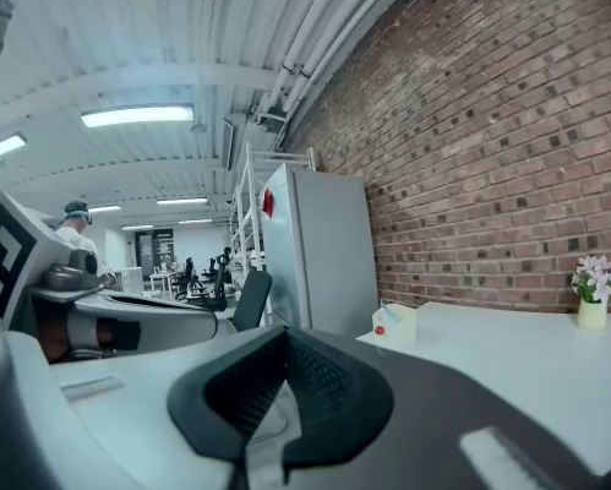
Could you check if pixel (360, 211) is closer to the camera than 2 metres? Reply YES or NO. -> YES
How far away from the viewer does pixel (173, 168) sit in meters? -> 2.59 metres
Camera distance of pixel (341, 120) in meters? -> 1.26 metres
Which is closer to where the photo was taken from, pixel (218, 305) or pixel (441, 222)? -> pixel (441, 222)
